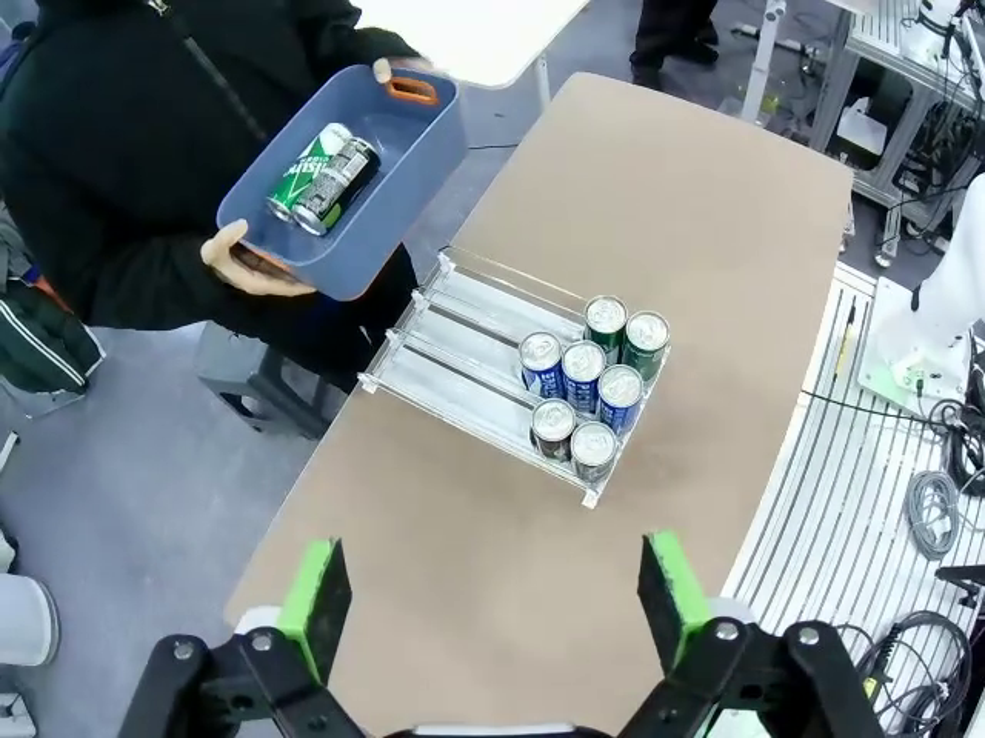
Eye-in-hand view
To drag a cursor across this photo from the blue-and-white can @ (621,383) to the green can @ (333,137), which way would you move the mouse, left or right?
Left

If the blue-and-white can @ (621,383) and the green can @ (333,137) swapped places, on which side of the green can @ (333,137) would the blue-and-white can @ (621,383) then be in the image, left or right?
Left

